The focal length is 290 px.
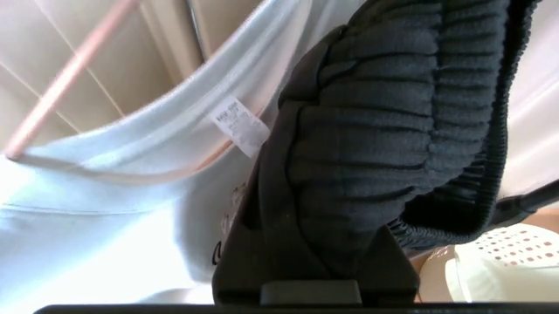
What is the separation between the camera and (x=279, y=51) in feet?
0.736

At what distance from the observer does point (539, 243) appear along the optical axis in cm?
85.4

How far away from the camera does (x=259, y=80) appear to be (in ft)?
0.749

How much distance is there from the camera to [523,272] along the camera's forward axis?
902 mm

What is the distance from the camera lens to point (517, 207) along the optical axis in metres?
0.354
